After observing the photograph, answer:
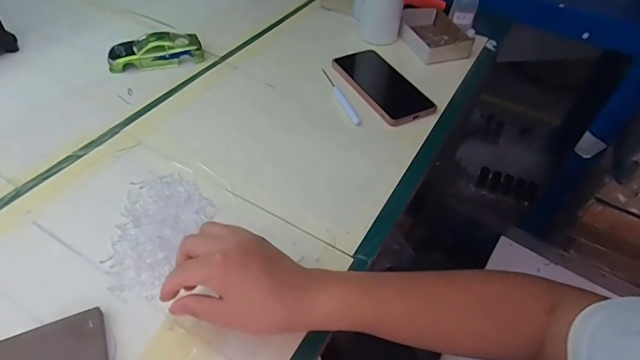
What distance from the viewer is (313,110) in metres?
0.539

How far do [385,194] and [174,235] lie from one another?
0.722 feet

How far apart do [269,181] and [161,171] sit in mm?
118

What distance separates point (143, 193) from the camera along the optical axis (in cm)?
42.5

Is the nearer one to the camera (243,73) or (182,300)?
(182,300)

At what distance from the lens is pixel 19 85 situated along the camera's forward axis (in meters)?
0.534

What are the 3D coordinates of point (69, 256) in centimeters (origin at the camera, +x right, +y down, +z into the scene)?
(-23.0, 7.1, 37.2)

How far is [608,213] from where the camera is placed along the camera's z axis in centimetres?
75.6

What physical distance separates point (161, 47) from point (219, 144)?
0.202m

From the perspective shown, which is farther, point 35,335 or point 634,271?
point 634,271

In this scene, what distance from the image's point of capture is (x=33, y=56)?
57.9 cm

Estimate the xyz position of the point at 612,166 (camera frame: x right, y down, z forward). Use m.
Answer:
(0.537, -0.024, 0.746)

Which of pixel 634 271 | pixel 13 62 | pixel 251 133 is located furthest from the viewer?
pixel 634 271

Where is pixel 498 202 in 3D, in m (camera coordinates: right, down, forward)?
(0.464, 0.058, 1.053)

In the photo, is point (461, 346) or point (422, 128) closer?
point (461, 346)

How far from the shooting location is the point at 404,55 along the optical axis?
0.634m

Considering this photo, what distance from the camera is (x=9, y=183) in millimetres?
424

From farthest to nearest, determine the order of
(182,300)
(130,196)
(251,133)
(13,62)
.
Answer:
(13,62) → (251,133) → (130,196) → (182,300)

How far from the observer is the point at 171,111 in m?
0.515

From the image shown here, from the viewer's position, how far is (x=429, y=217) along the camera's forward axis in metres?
1.135

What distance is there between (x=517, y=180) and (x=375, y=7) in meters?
0.647

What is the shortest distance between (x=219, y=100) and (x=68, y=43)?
10.71 inches

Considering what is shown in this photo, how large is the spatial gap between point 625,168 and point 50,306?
0.848m
